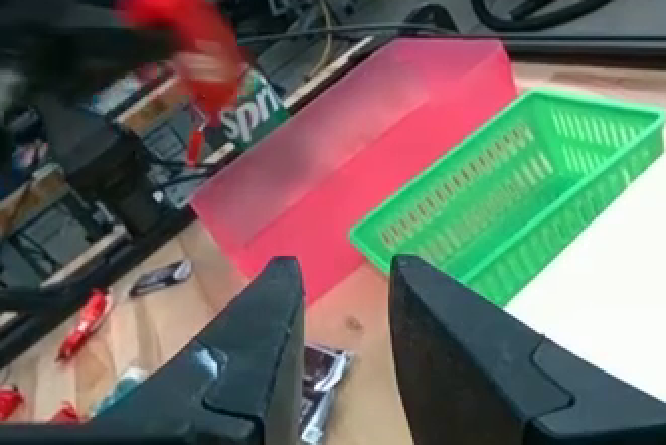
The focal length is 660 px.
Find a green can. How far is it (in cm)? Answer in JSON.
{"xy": [258, 113], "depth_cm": 63.9}
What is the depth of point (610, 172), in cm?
31.0
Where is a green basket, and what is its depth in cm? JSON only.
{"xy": [506, 200], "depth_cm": 41.0}
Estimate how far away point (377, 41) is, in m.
0.83
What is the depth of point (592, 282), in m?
0.23
